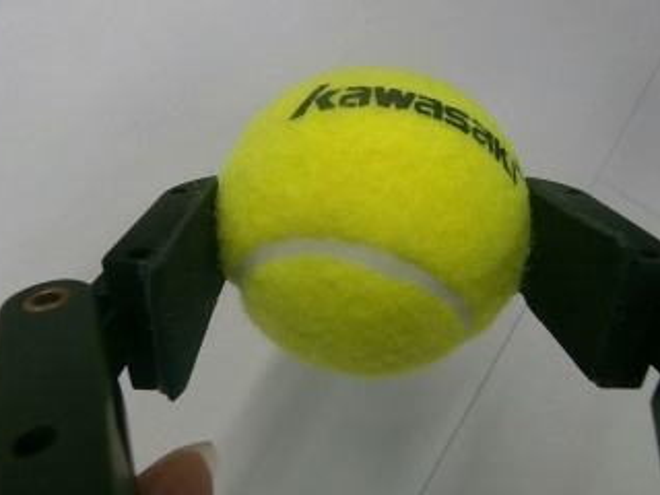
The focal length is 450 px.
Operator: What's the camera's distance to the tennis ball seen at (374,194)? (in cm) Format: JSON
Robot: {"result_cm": 8.1}
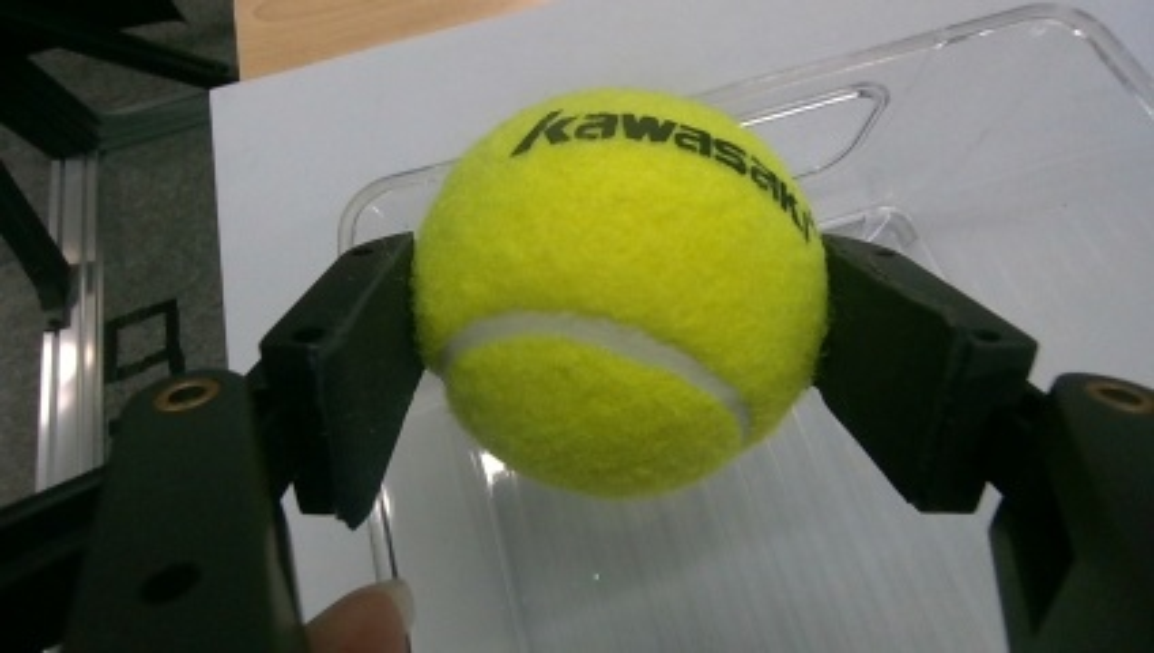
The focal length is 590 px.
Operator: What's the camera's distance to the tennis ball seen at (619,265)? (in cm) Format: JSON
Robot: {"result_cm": 8.1}
